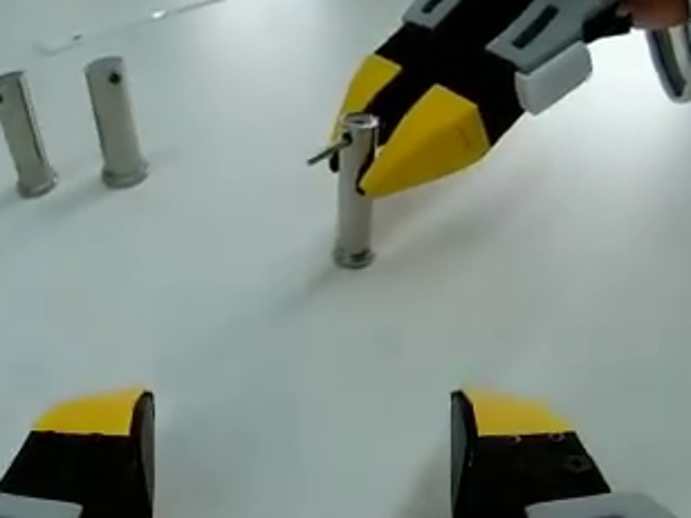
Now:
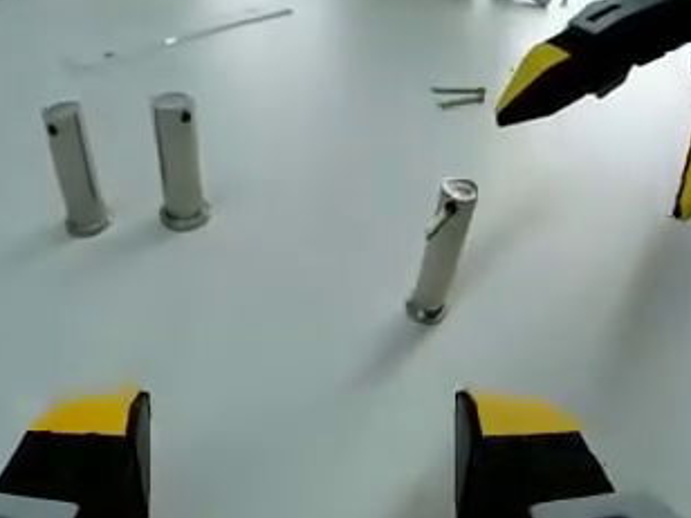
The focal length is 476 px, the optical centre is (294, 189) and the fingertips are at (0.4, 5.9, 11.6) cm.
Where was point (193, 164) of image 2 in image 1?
[127, 124]
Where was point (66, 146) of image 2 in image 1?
[12, 113]
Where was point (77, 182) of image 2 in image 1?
[24, 146]
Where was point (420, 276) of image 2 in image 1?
[343, 221]
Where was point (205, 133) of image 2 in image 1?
[136, 95]
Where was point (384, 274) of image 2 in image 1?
[313, 222]
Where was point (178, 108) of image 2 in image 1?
[107, 71]
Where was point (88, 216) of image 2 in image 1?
[36, 178]
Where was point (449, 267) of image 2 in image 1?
[368, 208]
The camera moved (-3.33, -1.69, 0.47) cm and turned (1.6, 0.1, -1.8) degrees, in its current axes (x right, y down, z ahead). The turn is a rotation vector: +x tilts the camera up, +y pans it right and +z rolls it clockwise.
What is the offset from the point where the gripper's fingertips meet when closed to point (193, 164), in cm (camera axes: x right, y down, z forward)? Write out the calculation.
Match in image 1: (127, 124)
Lens distortion: too large to triangulate
Estimated depth ≈ 21.6 cm
Right of the camera = (x − centre x) × depth / focal length = (193 − 294) × 21.6 / 476 = -4.6 cm
Down from the camera = (y − centre y) × depth / focal length = (164 − 189) × 21.6 / 476 = -1.1 cm
Offset = (right, down, depth) − fingertips = (-4.6, -1.1, 21.6) − (0.4, 5.9, 11.6) = (-5.0, -7.0, 10.0) cm
Is that point where the fingertips would close? no
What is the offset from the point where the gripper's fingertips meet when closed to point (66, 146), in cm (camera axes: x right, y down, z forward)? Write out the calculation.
Match in image 1: (12, 113)
Lens distortion: too large to triangulate
Estimated depth ≈ 19.7 cm
Right of the camera ≈ -10.3 cm
Down from the camera ≈ -1.9 cm
Offset = (right, down, depth) − fingertips = (-10.3, -1.9, 19.7) − (0.4, 5.9, 11.6) = (-10.7, -7.8, 8.1) cm
Is that point where the fingertips would close? no
